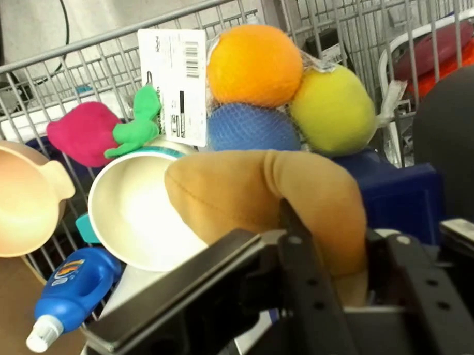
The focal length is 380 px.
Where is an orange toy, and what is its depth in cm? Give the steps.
Pixel: (255, 61)
Edge pixels: (208, 61), (303, 69)
Span in the image = √((303 - 208)² + (69 - 61)²) = 95 px
True span ≈ 7.9 cm
Distance from the camera = focal length · true span / span in the image = 380 · 7.9 / 95 = 31.6 cm
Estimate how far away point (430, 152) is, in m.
0.32
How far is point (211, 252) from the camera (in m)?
0.12
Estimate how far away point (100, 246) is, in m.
0.44
